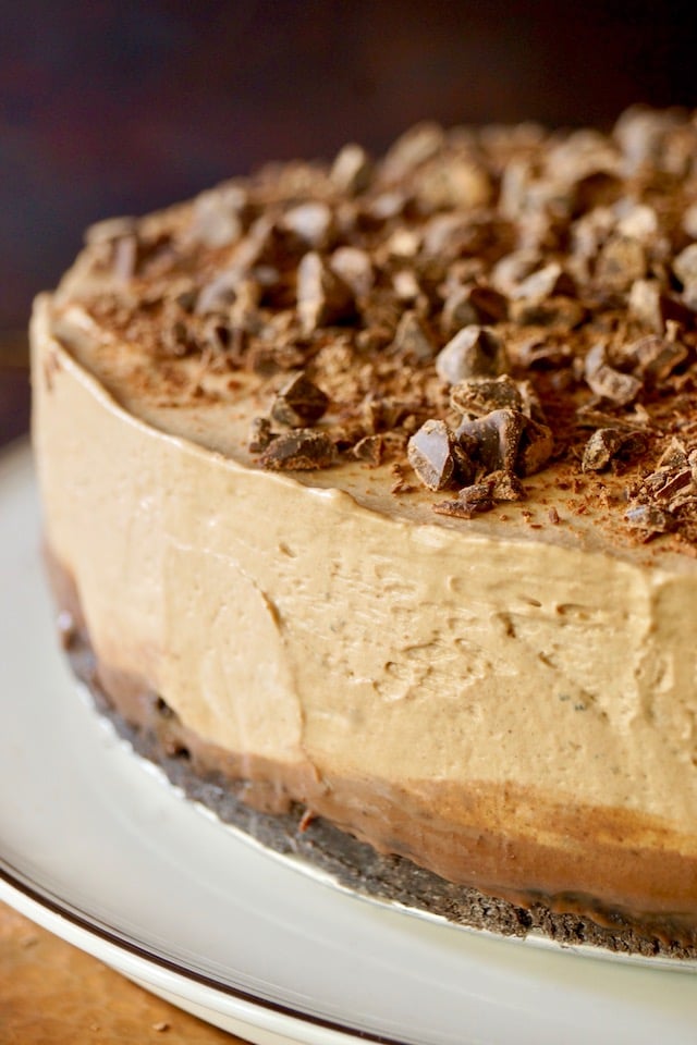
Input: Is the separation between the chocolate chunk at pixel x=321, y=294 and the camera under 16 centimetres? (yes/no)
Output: no
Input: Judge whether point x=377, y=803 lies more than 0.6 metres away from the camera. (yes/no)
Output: no
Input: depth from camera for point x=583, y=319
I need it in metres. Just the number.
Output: 0.310
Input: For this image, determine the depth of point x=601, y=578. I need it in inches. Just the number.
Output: 9.8
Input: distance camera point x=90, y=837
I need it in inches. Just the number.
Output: 12.1
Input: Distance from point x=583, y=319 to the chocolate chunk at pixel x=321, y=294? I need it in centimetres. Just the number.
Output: 4.2
